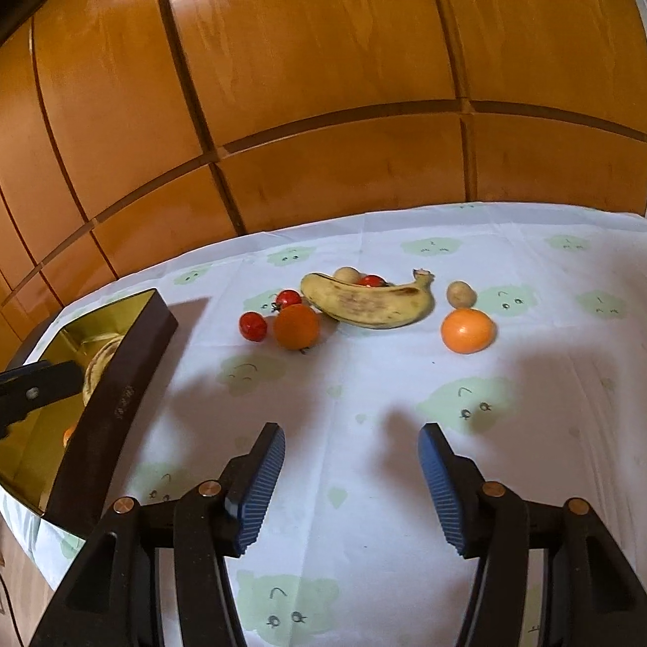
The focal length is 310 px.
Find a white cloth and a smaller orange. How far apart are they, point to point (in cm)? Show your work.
White cloth: pixel (610, 391), depth ≈ 16.7 cm
Smaller orange: pixel (466, 331), depth ≈ 20.8 cm
Gap across the image ≈ 12.1 cm
Depth gap = 20.8 − 16.7 = 4.1 cm
Straight-line distance = √(gap across the image² + depth gap²) = √(12.1² + 4.1²) = 12.8 cm
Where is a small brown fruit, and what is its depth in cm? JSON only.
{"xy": [461, 295], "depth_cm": 24.6}
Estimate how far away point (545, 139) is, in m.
0.308
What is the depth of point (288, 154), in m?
0.385
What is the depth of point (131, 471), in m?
0.195
